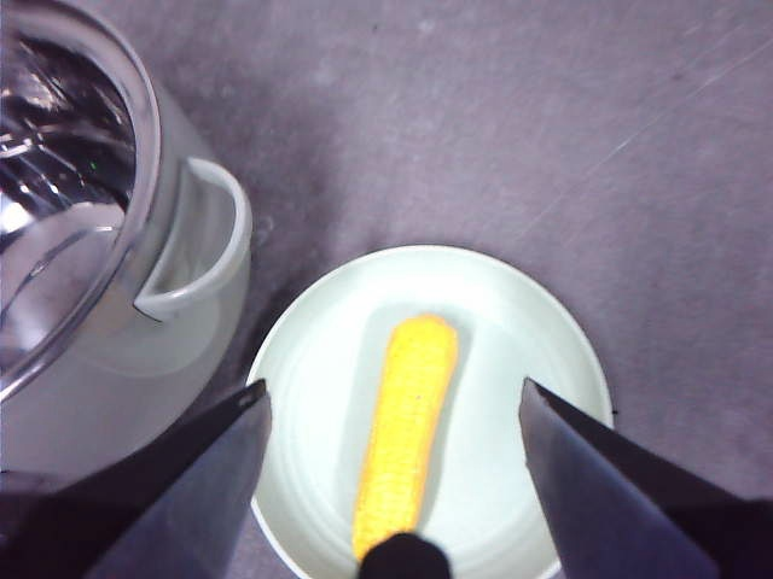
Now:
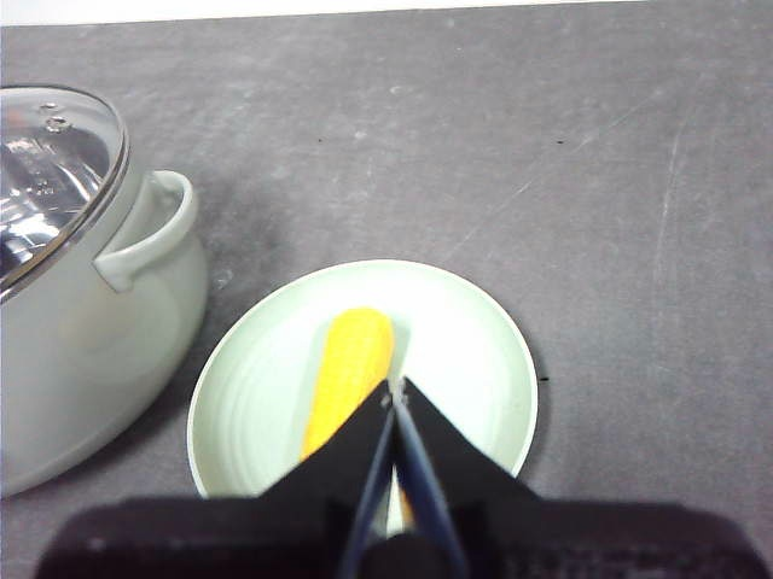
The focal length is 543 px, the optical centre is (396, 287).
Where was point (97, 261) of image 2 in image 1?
[140, 302]
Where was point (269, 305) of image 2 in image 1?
[321, 289]
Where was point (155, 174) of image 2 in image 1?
[194, 163]
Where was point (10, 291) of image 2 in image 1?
[41, 365]
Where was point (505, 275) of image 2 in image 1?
[586, 270]
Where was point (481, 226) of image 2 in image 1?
[565, 195]
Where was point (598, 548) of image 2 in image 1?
on the gripper
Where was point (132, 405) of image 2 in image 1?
[181, 407]
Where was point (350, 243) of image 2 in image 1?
[410, 197]
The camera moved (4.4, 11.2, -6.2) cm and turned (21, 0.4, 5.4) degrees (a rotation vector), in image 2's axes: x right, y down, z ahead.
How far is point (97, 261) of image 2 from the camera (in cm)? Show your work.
Same point in image 1: (140, 302)
Lens distortion: small
Corrected for the turn = (140, 302) rotated by (-21, -0.4, -5.4) degrees = (124, 541)
Disparity in y = 541 − 261 = 280 px
Pixels from centre = 541 − 287 = 254 px
Depth = (focal length × move down − pixels from centre × move ahead) / disparity = (543 × 11.2 − 254 × (-6.2)) / 280 = (6081.6 − (-1574.8)) / 280 = 7656.4 / 280 = 27.3 cm
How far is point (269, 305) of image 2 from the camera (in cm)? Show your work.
Same point in image 1: (321, 289)
Lens distortion: small
Corrected for the turn = (321, 289) rotated by (-21, -0.4, -5.4) degrees = (322, 506)
Disparity in y = 506 − 305 = 201 px
Pixels from centre = 506 − 287 = 219 px
Depth = (focal length × move down − pixels from centre × move ahead) / disparity = (543 × 11.2 − 219 × (-6.2)) / 201 = (6081.6 − (-1357.8)) / 201 = 7439.4 / 201 = 37.0 cm
